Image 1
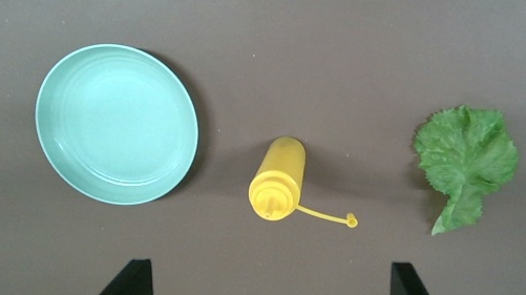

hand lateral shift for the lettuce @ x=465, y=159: 21.1 cm right
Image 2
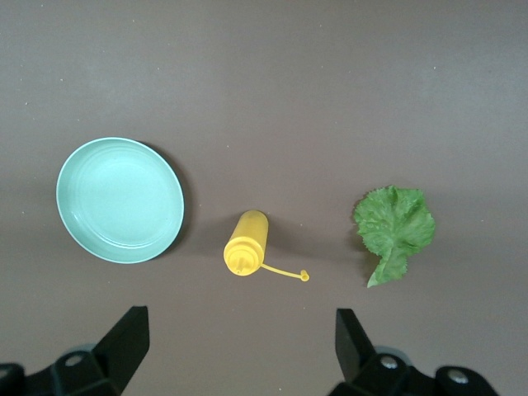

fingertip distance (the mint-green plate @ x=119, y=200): 41.1 cm
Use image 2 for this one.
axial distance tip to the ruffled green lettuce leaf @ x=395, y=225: 32.3 cm
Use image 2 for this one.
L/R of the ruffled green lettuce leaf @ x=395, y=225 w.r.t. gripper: right
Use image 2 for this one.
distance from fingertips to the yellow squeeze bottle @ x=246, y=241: 20.9 cm
